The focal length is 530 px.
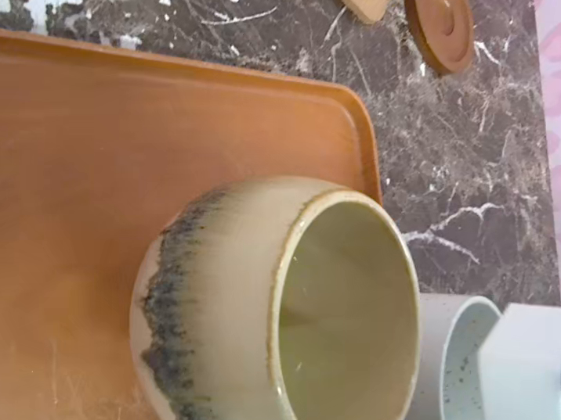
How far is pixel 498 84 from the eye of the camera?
58.2 centimetres

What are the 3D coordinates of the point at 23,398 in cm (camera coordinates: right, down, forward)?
(-10.5, 7.2, 21.8)

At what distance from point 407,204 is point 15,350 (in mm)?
308

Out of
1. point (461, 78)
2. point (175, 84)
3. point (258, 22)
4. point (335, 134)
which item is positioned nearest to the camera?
point (175, 84)

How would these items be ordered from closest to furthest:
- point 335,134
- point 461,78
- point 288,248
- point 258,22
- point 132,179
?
point 288,248
point 132,179
point 258,22
point 335,134
point 461,78

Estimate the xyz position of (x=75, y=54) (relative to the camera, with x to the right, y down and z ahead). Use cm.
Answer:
(-9.4, -6.7, 23.7)

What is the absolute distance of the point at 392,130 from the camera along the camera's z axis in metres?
0.429

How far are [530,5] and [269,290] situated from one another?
0.678 m

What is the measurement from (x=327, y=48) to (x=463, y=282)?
24.5 centimetres

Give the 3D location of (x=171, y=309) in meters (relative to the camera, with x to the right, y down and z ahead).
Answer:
(-0.035, 0.029, 0.167)

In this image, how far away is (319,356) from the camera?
0.227 m

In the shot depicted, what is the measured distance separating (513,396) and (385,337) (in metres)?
0.082

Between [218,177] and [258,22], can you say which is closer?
[218,177]

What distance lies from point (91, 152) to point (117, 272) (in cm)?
5.4

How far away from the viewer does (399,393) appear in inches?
7.86

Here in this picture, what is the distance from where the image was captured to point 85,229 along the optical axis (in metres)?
0.241

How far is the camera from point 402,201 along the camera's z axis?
42.9 centimetres

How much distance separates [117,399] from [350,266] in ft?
0.401

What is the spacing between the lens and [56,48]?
22.8 cm

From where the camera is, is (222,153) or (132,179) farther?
(222,153)

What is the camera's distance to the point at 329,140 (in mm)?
366

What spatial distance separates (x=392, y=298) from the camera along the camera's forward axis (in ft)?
0.700
